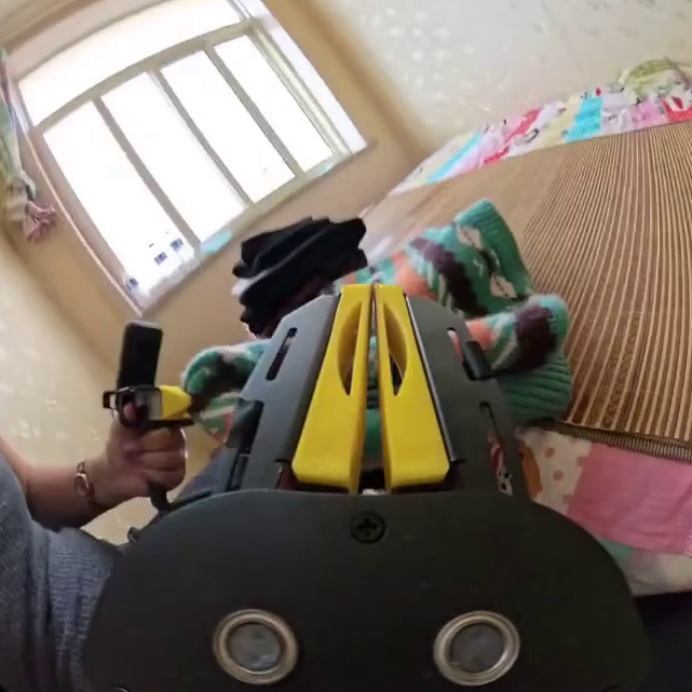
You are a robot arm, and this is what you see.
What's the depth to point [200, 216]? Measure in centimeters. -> 151.7 cm.
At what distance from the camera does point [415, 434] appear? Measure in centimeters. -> 7.0 cm.
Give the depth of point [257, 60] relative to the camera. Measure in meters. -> 1.454 m.
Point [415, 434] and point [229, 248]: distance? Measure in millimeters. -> 1695 mm.
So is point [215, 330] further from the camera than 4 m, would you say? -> No.
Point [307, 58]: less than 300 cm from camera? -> Yes.
